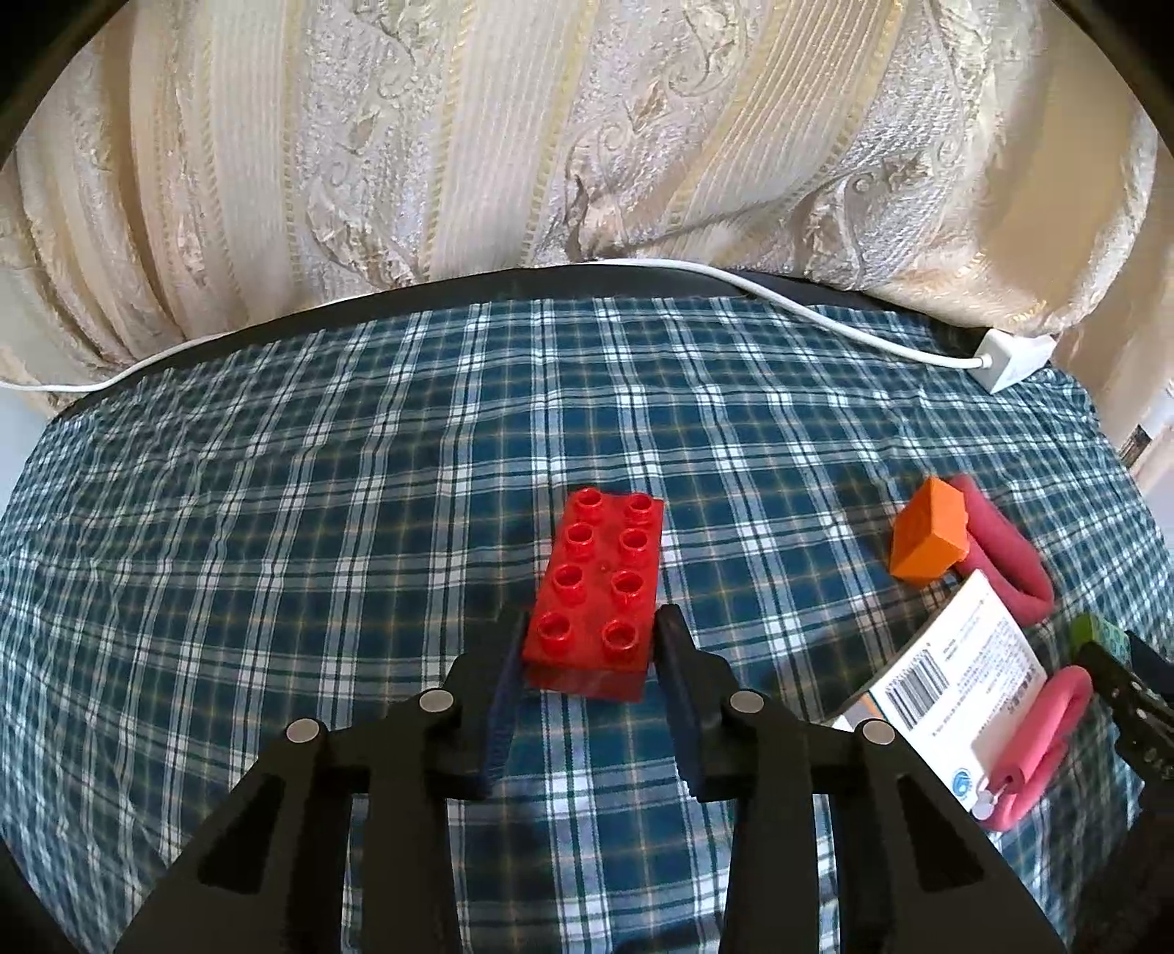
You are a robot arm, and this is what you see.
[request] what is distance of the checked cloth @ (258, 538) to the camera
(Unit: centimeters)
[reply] 15.5 centimeters.
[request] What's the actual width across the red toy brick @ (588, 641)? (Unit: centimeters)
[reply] 3.0 centimeters.
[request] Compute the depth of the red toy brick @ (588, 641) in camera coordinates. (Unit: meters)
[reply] 0.107 meters.
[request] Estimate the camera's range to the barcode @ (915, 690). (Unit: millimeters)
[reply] 104 millimeters.
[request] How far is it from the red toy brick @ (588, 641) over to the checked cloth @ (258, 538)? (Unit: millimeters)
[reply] 150 millimeters.
